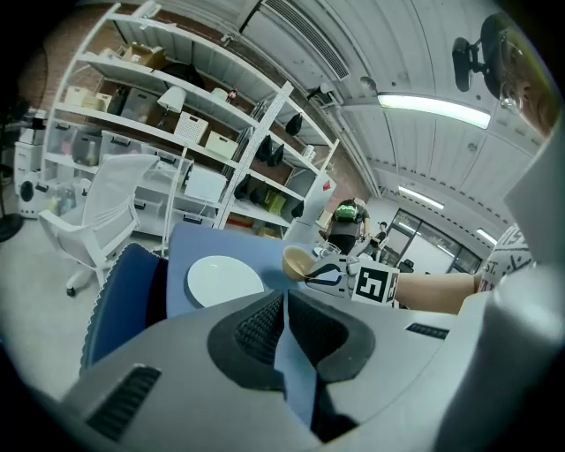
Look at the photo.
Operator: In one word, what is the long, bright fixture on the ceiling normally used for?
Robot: Lighting
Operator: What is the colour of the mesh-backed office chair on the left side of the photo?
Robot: White
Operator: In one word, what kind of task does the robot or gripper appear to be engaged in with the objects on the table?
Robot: Manipulation
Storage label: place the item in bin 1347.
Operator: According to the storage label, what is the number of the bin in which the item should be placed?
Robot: Bin 1347
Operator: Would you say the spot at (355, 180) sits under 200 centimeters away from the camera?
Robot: no
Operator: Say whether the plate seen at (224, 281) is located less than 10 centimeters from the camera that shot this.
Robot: no
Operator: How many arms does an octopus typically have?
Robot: An octopus typically has eight arms.
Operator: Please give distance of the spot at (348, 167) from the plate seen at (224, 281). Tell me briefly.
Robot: approx 365 centimeters
